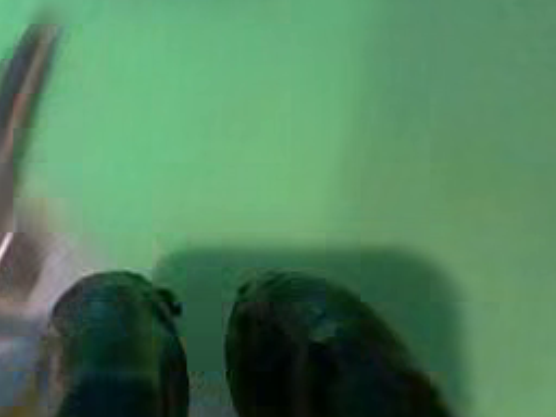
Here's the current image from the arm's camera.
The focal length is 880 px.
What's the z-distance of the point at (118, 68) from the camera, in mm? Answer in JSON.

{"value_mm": 133}

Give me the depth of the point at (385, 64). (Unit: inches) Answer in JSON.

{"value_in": 5.7}

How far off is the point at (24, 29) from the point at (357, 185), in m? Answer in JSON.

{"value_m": 0.056}

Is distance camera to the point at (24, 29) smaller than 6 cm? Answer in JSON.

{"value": false}

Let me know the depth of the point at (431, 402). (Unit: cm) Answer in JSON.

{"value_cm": 7.7}

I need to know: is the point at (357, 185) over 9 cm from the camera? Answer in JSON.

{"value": true}

